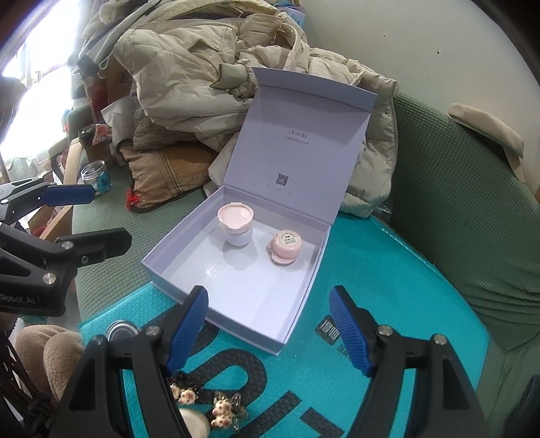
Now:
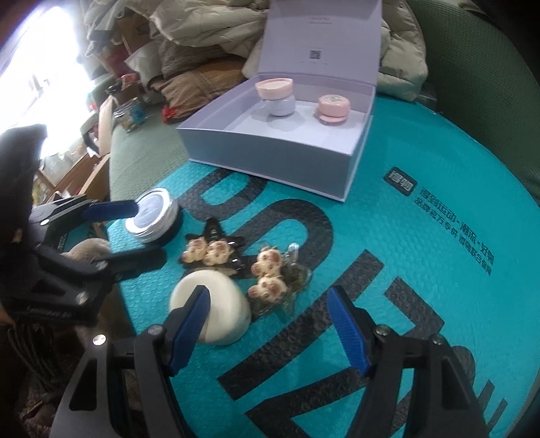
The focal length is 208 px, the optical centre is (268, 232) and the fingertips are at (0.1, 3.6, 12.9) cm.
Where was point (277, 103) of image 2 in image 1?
[234, 237]
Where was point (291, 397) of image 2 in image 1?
out of view
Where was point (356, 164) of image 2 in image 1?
[295, 321]
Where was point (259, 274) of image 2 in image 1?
[216, 415]
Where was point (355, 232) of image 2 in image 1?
[283, 377]
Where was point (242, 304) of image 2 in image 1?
[207, 429]
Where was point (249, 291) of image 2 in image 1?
[211, 424]
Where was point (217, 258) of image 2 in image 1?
[187, 402]
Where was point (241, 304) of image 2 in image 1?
[207, 429]
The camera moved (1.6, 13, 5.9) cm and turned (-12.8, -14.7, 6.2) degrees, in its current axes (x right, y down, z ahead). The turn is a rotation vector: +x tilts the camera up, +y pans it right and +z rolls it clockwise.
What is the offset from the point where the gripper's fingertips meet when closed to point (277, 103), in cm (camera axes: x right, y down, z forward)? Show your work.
In image 1: (234, 237)
Lens distortion: too large to triangulate
Estimated depth ≈ 27.0 cm
Right of the camera ≈ 1.4 cm
Down from the camera ≈ -19.3 cm
From the fingertips = (right, down, depth) - fingertips = (1.4, -19.3, 27.0) - (0.1, 3.6, 12.9) = (1.3, -22.9, 14.1) cm
Between the fingers? no
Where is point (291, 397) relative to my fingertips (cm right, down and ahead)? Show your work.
In image 1: out of view, so can't triangulate
Estimated depth ≈ 11.9 cm
Right of the camera ≈ 1.7 cm
Down from the camera ≈ 12.4 cm
From the fingertips = (right, down, depth) - fingertips = (1.7, 12.4, 11.9) - (0.1, 3.6, 12.9) = (1.6, 8.8, -1.0) cm
Between the fingers? no
